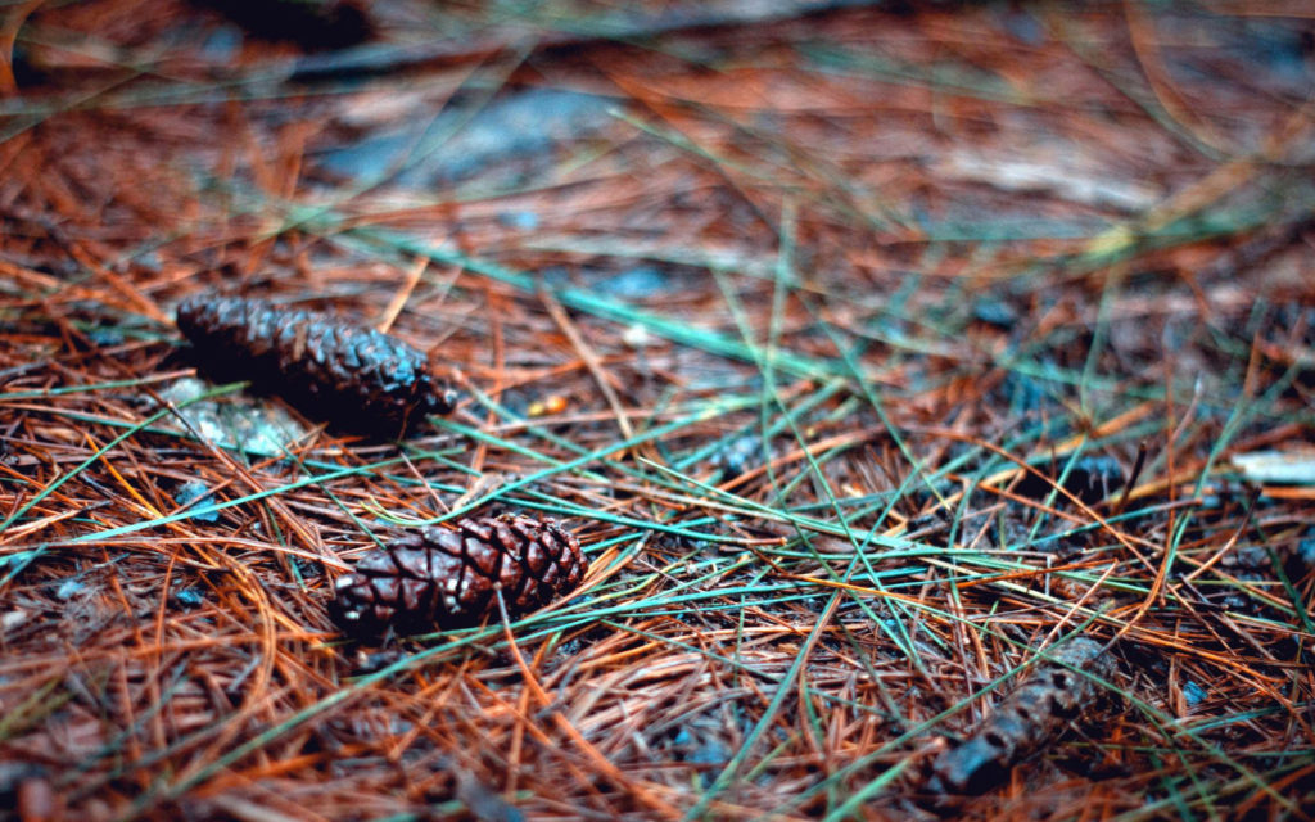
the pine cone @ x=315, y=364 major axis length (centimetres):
7.3
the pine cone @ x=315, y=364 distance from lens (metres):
0.241
